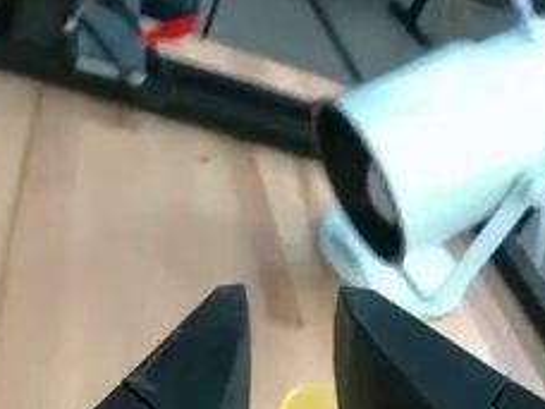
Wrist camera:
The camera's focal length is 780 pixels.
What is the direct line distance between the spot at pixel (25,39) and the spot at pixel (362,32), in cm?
Around 346.6 centimetres
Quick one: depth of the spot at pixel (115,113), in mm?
Around 551 millimetres
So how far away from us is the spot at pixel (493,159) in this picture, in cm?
Around 43.7 centimetres
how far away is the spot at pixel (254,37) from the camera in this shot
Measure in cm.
Around 317.1 centimetres
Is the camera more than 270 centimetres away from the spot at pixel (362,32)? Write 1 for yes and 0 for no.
1
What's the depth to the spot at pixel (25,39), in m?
Around 0.528 metres
